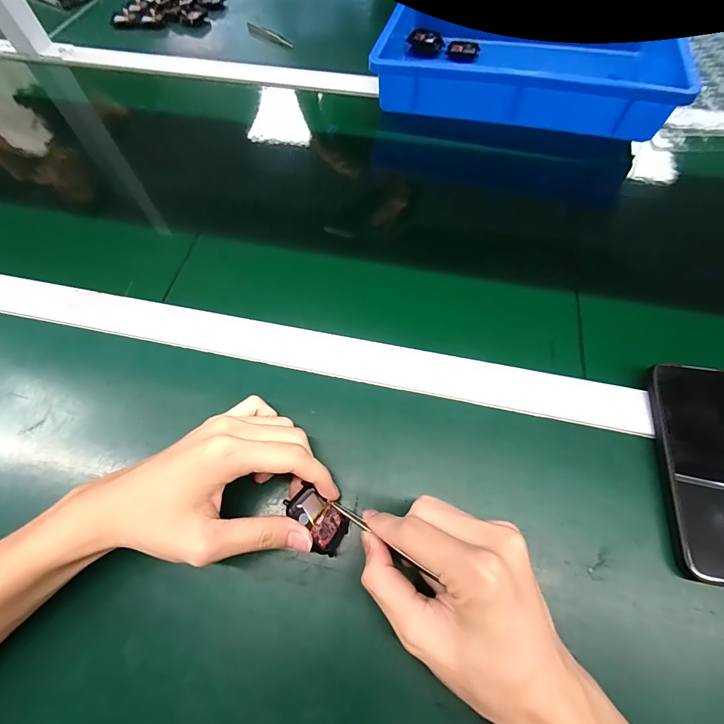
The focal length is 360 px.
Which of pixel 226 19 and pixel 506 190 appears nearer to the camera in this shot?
pixel 226 19

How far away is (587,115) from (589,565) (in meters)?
0.492

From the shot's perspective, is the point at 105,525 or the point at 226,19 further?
the point at 226,19

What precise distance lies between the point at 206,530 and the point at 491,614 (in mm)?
166

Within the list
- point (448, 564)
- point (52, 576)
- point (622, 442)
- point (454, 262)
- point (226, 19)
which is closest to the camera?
point (448, 564)

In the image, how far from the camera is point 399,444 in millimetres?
294

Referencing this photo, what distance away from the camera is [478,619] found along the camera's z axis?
183 millimetres

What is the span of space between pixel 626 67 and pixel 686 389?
1.744 ft

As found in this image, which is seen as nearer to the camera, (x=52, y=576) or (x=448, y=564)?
(x=448, y=564)

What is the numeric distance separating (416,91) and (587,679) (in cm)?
59.2

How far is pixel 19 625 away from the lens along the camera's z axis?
0.233 m

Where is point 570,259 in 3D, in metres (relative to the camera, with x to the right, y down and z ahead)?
(0.513, -0.251, 0.891)

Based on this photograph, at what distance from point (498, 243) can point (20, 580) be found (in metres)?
1.020

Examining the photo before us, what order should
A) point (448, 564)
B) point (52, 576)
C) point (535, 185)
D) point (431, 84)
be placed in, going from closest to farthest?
point (448, 564), point (52, 576), point (431, 84), point (535, 185)

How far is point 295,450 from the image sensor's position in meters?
0.244

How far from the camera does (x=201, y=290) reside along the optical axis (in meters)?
0.404

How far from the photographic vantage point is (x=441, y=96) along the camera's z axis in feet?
1.531

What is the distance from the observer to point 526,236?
0.910m

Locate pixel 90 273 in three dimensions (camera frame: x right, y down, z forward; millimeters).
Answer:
(-637, -208, 849)

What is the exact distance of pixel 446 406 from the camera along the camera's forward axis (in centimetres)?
30.8

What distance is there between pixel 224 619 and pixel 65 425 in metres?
0.210

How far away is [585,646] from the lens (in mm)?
241

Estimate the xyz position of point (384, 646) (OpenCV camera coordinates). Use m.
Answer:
(0.015, 0.189, 0.241)
